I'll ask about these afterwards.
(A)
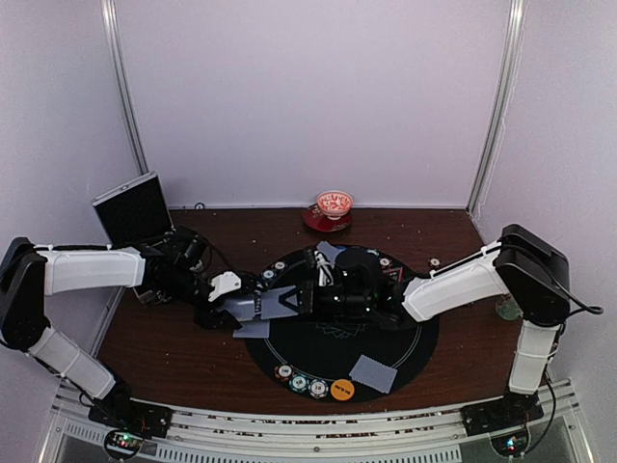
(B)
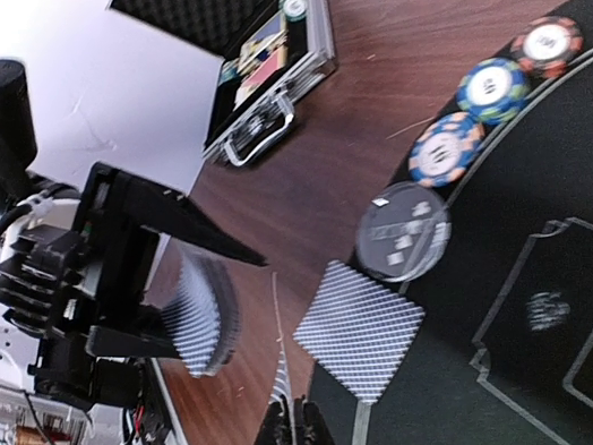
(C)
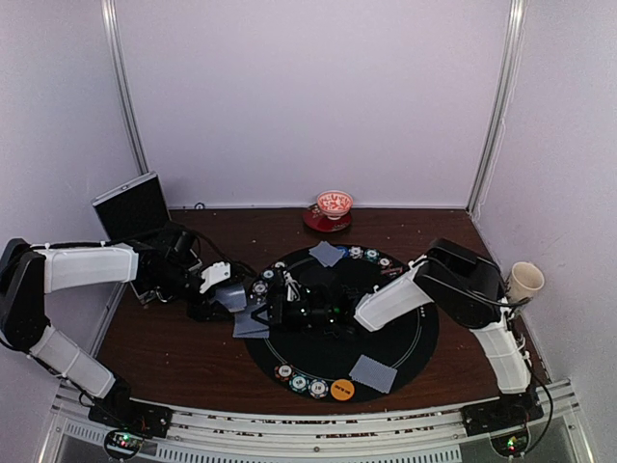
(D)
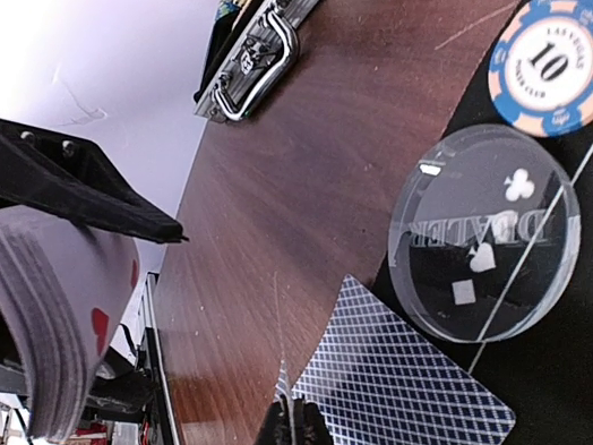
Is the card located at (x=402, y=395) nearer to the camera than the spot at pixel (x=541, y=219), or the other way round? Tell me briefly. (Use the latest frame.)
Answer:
Closer: the spot at pixel (x=541, y=219)
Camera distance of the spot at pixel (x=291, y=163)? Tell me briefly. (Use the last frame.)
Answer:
22.2 cm.
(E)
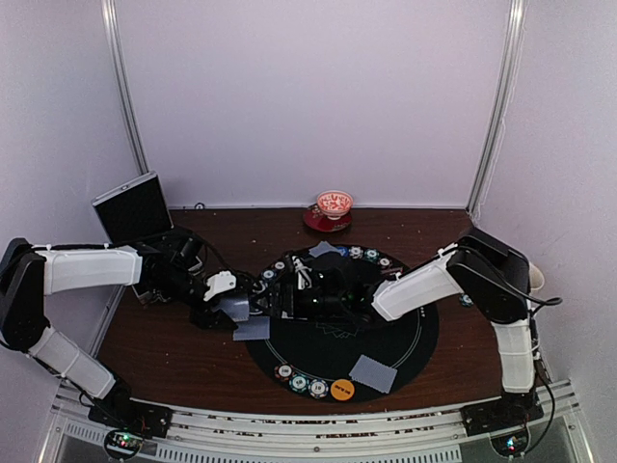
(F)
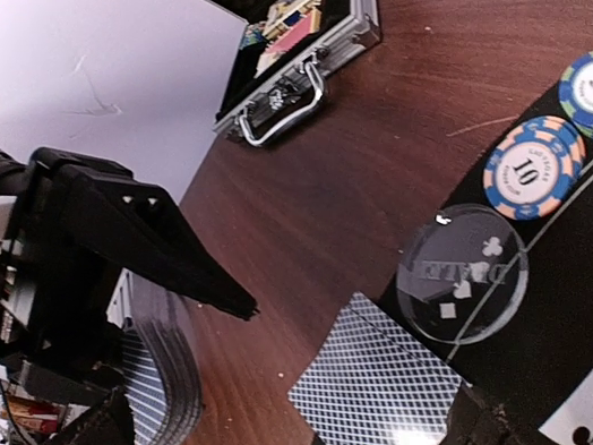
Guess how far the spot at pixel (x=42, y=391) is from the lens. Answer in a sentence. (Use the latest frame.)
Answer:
It's roughly 12.6 cm from the lens.
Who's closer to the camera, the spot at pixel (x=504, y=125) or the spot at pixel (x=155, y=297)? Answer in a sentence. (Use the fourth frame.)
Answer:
The spot at pixel (x=504, y=125) is nearer.
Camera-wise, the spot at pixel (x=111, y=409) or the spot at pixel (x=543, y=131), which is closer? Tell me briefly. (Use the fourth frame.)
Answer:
Closer: the spot at pixel (x=543, y=131)
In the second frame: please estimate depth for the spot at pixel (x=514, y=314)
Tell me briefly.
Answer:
About 15.6 cm.
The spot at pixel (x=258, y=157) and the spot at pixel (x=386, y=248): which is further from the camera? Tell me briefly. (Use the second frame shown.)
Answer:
Probably the spot at pixel (x=258, y=157).
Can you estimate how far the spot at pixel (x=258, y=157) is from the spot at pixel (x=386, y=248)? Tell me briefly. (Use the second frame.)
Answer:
Looks like 23.0 cm.
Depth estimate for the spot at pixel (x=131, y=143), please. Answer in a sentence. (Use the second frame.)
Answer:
I'd say 55.5 cm.
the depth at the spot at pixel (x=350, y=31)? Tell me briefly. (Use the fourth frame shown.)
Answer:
Maybe 19.5 cm.
